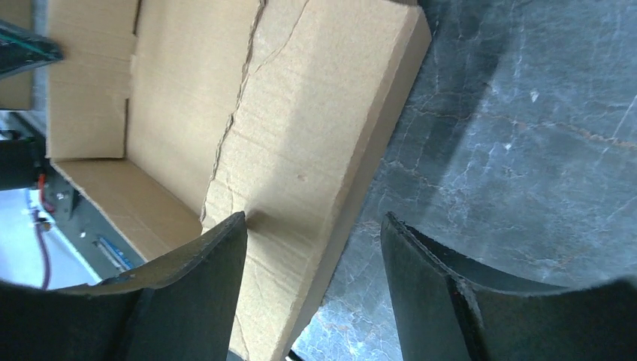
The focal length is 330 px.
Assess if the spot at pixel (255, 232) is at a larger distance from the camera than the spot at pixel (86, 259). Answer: No.
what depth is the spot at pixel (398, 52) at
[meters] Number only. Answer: 0.113
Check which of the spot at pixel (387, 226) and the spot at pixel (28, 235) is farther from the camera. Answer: spot at pixel (28, 235)
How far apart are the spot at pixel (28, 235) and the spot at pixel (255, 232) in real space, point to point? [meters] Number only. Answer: 0.537
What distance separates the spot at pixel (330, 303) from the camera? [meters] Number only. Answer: 0.218
